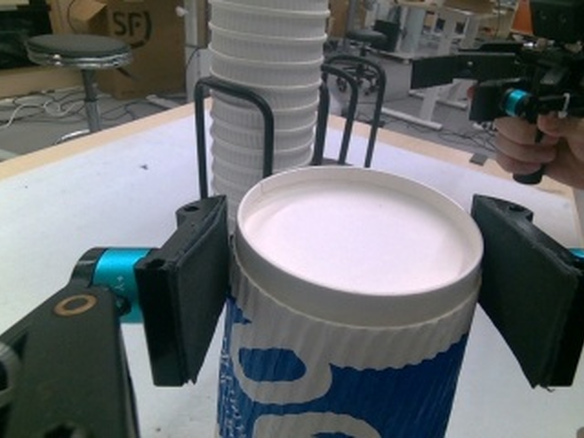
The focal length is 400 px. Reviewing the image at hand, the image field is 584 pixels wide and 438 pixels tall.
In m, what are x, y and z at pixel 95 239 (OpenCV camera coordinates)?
(-0.153, 0.016, 0.318)

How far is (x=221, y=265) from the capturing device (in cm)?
9.2

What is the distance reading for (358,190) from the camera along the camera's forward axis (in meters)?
0.10

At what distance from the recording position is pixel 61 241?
31.3 centimetres

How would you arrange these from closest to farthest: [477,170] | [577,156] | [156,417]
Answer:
[156,417], [577,156], [477,170]

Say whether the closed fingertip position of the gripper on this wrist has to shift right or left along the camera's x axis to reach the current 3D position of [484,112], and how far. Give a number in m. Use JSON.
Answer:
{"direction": "right", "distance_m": 0.106}

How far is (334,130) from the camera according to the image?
58.5 cm

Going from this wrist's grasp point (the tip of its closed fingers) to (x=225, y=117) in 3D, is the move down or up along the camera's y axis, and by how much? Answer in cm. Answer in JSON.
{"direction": "up", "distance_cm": 7.6}

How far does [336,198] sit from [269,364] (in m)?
0.04

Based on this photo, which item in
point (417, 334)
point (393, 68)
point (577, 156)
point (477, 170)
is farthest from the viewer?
point (393, 68)

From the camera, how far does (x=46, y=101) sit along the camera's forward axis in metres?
2.33

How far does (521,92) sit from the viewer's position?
0.759ft

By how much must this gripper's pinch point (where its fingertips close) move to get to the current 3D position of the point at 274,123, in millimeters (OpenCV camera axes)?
(-27, -71, 150)

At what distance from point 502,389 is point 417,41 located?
4805 mm

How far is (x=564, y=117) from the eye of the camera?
0.26 metres

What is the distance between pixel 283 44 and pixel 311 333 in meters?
0.21

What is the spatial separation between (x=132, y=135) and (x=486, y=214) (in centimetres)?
47.5

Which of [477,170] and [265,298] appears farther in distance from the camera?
[477,170]

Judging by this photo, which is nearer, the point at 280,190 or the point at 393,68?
the point at 280,190

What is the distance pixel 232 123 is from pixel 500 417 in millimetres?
243

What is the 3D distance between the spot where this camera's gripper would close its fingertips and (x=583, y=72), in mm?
260

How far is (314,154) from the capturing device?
1.052 ft

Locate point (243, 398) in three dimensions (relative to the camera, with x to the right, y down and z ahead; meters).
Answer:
(-0.011, 0.041, 0.090)

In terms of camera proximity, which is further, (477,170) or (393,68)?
(393,68)

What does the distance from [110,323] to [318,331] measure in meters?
0.03

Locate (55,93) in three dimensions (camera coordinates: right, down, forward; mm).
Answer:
(-1417, -753, 2449)

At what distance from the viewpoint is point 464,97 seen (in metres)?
3.20
